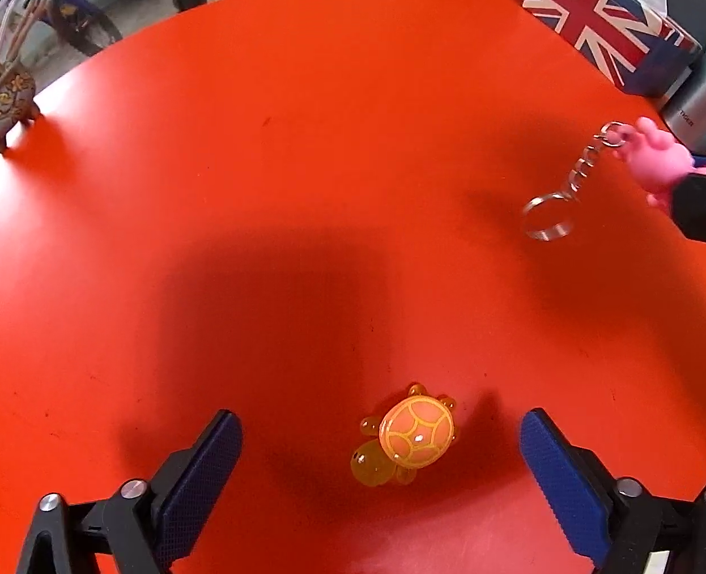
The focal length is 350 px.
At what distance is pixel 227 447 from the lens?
10.0 cm

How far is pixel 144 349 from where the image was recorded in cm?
12.5

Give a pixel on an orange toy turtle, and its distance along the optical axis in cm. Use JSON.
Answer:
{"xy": [416, 434], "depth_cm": 10.6}

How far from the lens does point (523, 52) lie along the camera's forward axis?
0.217 m

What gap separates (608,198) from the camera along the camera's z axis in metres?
0.162

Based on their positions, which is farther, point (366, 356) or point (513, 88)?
point (513, 88)

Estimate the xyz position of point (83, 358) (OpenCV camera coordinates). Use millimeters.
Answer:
(-125, 29, 122)

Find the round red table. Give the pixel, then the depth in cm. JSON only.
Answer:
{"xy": [265, 191], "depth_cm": 15.3}

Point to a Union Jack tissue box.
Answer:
[605,32]

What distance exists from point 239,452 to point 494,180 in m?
0.165

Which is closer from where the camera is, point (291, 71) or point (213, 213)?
point (213, 213)

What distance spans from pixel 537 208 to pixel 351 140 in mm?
99

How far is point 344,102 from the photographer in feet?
0.578

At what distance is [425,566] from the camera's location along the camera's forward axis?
3.81 inches

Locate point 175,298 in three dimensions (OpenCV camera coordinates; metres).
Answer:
(-0.075, 0.003, 0.133)

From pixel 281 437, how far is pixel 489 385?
8.1 centimetres

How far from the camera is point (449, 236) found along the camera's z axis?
0.146 meters

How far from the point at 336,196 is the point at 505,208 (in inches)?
3.12

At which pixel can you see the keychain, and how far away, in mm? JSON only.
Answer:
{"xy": [656, 157], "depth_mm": 59}

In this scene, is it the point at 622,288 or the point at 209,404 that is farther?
the point at 622,288

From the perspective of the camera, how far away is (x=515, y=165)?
164 mm
